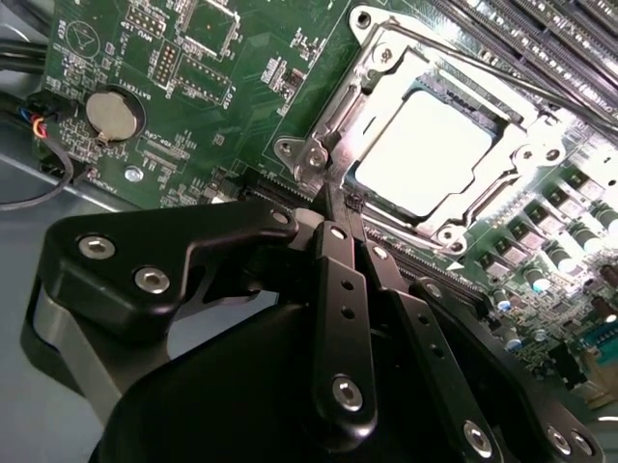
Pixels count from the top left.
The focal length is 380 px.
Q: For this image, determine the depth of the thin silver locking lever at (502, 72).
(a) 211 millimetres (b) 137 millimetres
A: b
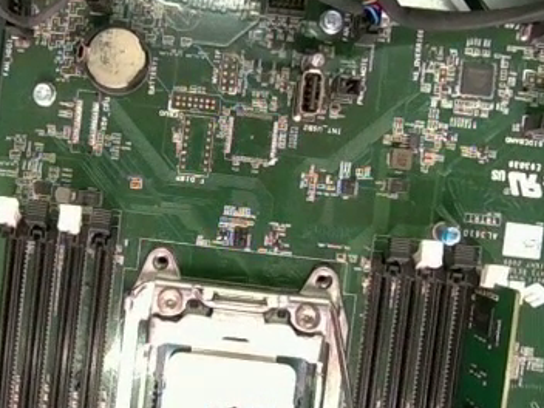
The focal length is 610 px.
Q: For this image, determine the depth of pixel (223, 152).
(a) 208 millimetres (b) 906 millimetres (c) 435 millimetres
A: a
